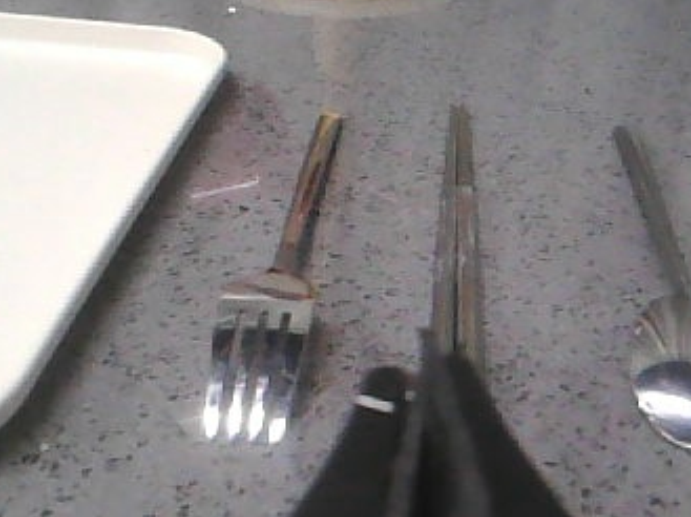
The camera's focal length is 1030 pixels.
If the arm adds an item to the right end of the row formed by the spoon at column 685, row 312 and the fork at column 274, row 288, which one does it go next to, the spoon at column 685, row 312 or the fork at column 274, row 288?
(1) the fork (2) the spoon
-> 2
For 'the gripper does not have the spoon at column 685, row 312 on its ___ side' to be inaccurate in the camera view, which word goes in the blank, right or left?
(1) left (2) right
-> 2
